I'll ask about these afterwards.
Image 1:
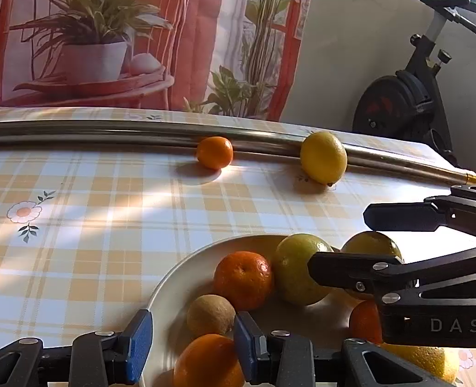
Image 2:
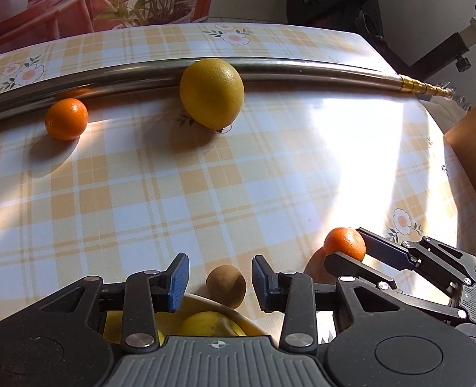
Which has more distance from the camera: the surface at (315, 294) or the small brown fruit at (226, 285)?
The small brown fruit at (226, 285)
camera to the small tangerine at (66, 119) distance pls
About 17.6 cm
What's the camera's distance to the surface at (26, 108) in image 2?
About 18.4 cm
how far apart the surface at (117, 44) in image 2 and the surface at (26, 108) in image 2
About 14.1 cm
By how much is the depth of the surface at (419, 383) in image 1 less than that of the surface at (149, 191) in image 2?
13.2 cm
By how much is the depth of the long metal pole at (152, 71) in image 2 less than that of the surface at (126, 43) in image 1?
41.8 cm
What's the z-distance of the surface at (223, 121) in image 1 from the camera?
About 50.5 cm
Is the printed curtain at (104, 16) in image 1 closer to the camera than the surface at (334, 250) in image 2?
No
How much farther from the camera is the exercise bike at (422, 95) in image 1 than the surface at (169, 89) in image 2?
88.4 cm
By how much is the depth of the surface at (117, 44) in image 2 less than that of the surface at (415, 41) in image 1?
87.4 cm
